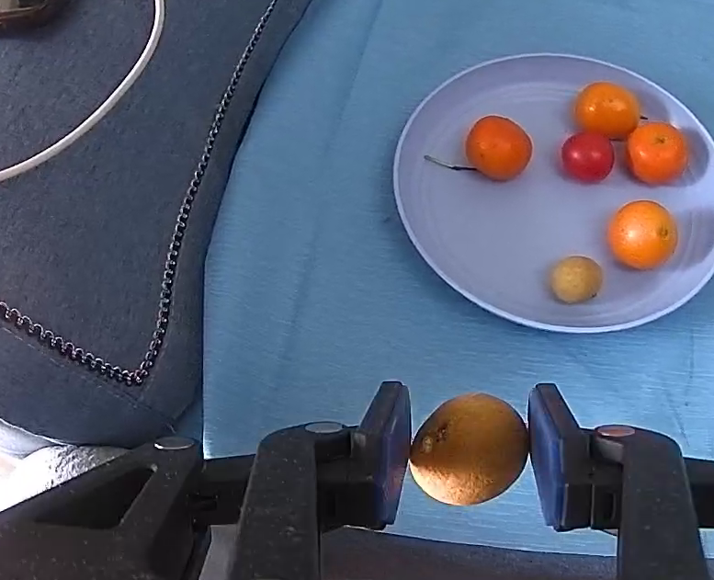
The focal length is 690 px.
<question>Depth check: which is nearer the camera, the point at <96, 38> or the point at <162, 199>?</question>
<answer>The point at <96, 38>.</answer>
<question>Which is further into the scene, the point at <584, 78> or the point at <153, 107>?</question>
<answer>That would be the point at <584, 78>.</answer>
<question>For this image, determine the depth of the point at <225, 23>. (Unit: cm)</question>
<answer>Roughly 38.4 centimetres from the viewpoint.</answer>
